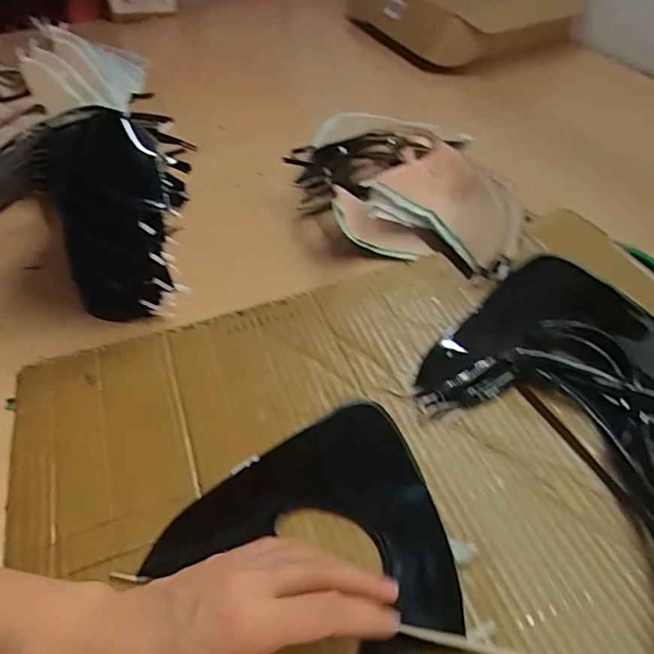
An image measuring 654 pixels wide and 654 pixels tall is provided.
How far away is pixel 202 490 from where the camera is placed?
380 millimetres

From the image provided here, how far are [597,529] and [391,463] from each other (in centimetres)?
14.8

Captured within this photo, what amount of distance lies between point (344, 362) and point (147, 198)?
0.225 meters

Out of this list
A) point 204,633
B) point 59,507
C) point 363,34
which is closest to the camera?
point 204,633

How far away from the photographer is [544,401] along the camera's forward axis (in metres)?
0.421

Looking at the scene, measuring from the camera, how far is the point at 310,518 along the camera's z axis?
362 millimetres

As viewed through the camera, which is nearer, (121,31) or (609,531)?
(609,531)

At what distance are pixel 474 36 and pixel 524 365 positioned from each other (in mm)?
671

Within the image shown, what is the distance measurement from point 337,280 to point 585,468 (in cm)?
28.6

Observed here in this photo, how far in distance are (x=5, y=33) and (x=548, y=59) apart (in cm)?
114.6

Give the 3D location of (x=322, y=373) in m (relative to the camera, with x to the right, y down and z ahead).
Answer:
(-0.004, 0.042, 0.451)

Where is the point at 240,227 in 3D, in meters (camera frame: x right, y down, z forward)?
(-0.108, -0.125, 0.639)

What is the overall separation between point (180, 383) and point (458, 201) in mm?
345

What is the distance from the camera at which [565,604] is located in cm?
31.8

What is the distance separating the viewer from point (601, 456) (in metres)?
0.395

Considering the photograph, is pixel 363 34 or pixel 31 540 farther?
pixel 363 34

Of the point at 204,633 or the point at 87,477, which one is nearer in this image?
the point at 204,633

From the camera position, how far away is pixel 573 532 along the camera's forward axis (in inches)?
13.85

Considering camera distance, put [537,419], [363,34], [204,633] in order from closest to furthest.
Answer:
1. [204,633]
2. [537,419]
3. [363,34]

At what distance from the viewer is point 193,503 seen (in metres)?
0.374

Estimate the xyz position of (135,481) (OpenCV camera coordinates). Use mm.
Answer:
(-145, 117, 386)

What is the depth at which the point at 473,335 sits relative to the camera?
0.442m

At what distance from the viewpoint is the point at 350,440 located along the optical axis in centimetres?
39.9
